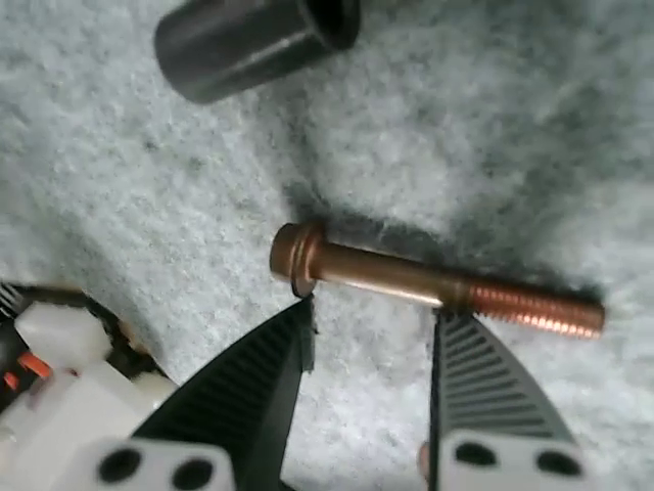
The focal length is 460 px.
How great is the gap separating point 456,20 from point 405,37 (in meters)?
0.010

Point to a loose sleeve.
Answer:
(255,41)

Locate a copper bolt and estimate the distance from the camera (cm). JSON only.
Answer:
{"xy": [409, 277], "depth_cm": 12.3}

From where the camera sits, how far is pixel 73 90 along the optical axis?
0.142 metres

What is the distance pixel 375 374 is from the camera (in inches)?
6.83

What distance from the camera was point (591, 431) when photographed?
14.8 centimetres

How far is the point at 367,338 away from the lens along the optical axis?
0.161 m

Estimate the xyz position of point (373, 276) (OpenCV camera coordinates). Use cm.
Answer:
(1.3, 0.8, 12.5)

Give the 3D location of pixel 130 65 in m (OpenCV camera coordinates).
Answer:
(-0.054, -0.049, 0.126)

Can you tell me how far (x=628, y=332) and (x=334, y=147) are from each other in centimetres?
8.9

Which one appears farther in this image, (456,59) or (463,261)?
(463,261)

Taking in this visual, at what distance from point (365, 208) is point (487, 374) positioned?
0.052 m

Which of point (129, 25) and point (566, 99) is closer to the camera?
point (566, 99)

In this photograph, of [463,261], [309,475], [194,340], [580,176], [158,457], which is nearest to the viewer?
[158,457]

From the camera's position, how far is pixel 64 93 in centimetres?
14.4

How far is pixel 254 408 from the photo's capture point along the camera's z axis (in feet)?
0.303

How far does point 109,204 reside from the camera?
17.4 centimetres

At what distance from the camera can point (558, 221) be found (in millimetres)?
106
